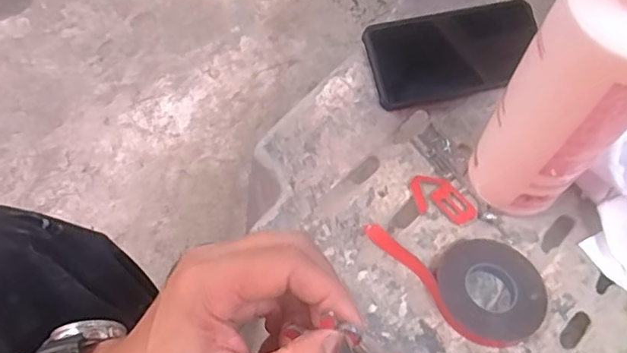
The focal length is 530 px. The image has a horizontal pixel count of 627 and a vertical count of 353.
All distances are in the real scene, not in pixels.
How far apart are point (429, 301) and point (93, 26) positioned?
86.7cm

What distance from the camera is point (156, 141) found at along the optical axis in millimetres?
910

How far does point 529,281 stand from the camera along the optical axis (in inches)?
16.28

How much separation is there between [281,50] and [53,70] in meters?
0.418

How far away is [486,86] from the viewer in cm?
49.7

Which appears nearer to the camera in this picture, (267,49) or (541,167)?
(541,167)

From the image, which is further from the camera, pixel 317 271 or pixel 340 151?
pixel 340 151

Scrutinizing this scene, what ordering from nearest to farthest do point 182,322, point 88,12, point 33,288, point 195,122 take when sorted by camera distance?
1. point 182,322
2. point 33,288
3. point 195,122
4. point 88,12

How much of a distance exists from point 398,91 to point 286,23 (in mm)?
587

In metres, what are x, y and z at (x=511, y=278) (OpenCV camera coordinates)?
(0.154, 0.079, 0.416)

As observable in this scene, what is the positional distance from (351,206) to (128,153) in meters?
0.577

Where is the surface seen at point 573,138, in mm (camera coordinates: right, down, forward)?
(163, -24, 337)

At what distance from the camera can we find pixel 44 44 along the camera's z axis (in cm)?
98.2

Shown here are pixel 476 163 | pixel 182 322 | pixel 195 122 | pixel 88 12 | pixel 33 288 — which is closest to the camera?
pixel 182 322

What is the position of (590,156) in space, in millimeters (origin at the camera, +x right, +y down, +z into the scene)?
(187, -14, 362)

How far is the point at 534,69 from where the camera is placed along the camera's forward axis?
0.333 metres

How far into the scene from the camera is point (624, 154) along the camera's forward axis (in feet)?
1.405

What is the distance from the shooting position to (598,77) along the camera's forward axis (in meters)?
0.292

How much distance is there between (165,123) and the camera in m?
0.927

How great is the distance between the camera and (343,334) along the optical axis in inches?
9.62

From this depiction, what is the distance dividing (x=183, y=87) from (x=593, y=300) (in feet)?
2.439

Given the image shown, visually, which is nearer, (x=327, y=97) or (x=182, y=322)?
(x=182, y=322)

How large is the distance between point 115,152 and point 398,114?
0.579 metres
